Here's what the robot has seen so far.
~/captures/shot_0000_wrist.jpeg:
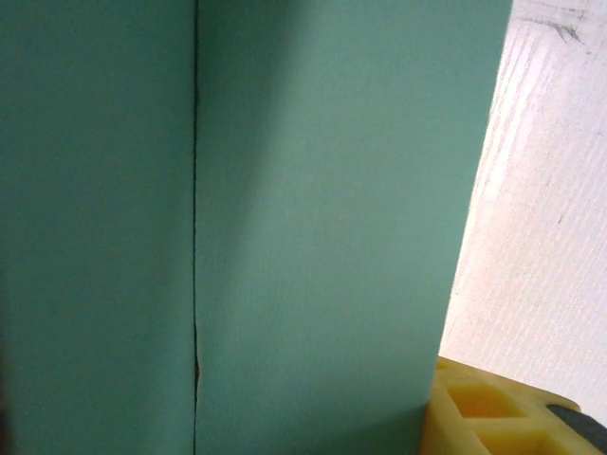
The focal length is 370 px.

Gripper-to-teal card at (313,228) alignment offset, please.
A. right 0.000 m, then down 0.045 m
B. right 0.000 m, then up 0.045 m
B
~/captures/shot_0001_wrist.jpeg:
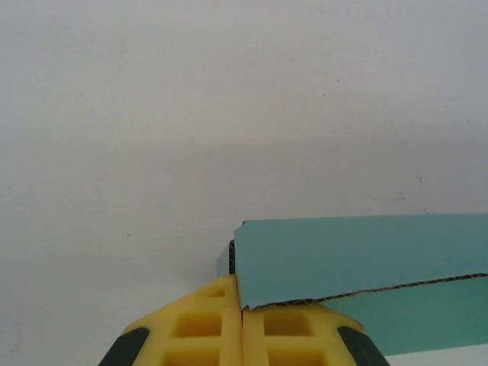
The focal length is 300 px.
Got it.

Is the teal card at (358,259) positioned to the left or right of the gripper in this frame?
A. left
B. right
B
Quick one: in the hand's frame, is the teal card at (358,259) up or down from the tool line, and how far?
Up 0.014 m.
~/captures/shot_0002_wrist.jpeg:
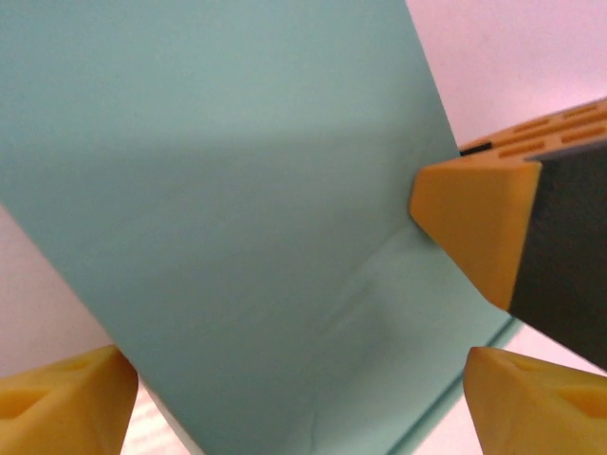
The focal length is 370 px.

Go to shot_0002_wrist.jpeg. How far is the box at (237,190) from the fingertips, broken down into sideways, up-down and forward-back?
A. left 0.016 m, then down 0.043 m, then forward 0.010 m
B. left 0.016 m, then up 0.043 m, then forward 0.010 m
B
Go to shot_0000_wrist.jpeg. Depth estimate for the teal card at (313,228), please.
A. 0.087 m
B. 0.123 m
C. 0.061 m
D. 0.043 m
C
